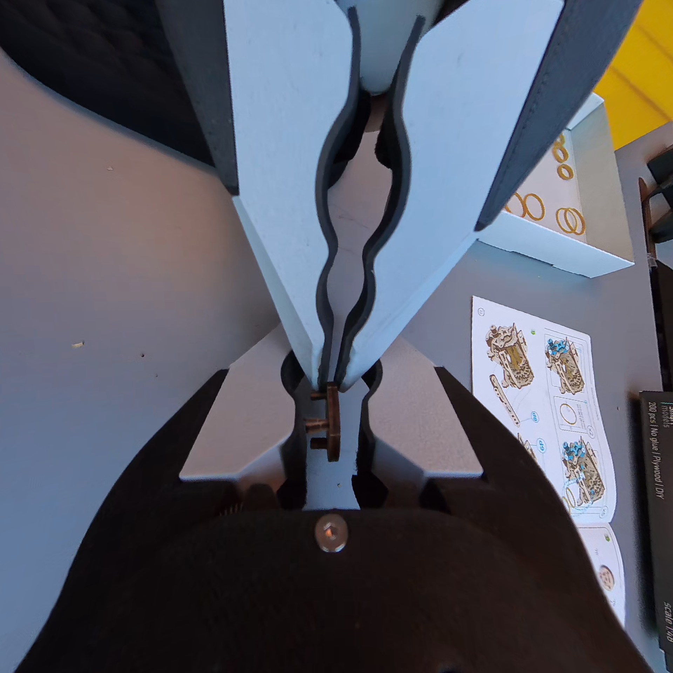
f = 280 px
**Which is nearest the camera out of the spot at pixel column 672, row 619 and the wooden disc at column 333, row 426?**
The wooden disc at column 333, row 426

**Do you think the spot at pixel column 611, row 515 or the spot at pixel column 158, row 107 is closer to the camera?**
The spot at pixel column 158, row 107

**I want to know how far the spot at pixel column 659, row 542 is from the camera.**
Around 0.218 m

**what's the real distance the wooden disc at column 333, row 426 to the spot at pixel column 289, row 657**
Around 0.051 m

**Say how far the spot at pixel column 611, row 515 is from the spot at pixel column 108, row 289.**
Around 0.369 m

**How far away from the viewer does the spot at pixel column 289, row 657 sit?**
Around 0.038 m

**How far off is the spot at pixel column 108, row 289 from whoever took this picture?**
Around 0.131 m

